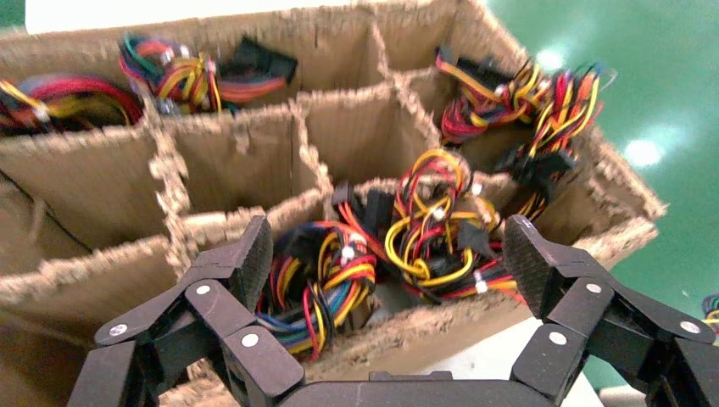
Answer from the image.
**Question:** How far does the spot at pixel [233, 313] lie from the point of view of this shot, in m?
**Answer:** 0.090 meters

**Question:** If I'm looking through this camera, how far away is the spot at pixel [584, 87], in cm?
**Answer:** 23.3 centimeters

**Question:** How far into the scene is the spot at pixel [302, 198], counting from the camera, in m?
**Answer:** 0.232 meters

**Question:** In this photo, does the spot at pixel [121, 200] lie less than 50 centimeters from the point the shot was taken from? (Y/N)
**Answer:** Y

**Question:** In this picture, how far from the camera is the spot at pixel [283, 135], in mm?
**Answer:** 284 millimeters

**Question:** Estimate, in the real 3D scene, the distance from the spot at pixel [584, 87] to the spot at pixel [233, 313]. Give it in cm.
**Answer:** 24.6 centimeters

